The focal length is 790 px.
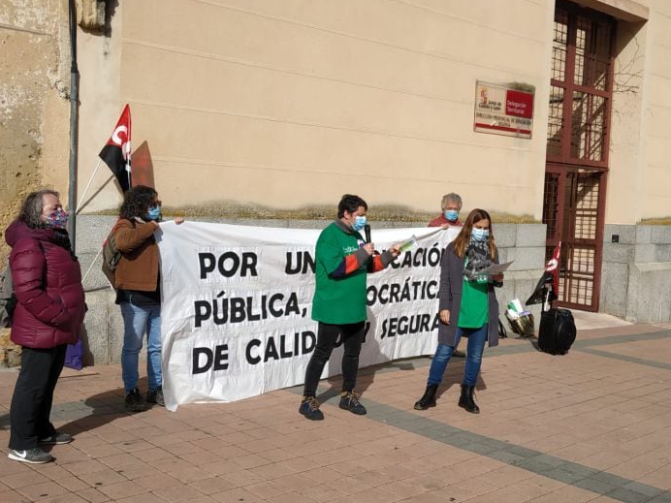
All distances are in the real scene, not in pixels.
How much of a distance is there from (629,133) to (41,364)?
12046mm

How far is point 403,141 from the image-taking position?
1076 centimetres

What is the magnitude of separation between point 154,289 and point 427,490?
271 cm

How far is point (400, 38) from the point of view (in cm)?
1060

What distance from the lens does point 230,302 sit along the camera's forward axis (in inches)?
271

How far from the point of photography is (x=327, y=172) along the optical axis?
985cm

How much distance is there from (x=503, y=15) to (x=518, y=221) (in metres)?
3.17

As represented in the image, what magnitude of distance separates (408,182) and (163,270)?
5187 mm

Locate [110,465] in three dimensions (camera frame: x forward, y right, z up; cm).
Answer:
(502, -142, -135)

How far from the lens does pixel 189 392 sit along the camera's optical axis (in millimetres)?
6498

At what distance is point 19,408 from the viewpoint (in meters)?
4.93

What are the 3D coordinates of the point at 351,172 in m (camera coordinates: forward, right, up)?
(10.12, 0.21, 1.00)

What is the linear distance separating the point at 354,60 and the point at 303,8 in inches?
38.2

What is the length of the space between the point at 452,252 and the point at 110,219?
3.53 meters

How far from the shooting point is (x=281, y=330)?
287 inches

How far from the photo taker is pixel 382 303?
28.3 ft

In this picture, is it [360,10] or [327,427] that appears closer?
[327,427]

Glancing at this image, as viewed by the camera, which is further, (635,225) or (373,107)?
(635,225)

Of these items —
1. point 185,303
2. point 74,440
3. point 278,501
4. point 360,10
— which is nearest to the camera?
point 278,501

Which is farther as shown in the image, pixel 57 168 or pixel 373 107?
pixel 373 107

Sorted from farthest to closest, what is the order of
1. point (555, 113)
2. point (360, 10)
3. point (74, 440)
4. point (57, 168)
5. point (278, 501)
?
point (555, 113) → point (360, 10) → point (57, 168) → point (74, 440) → point (278, 501)

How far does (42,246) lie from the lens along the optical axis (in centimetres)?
491

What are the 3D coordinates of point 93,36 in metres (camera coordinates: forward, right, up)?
(7.81, -2.36, 2.10)
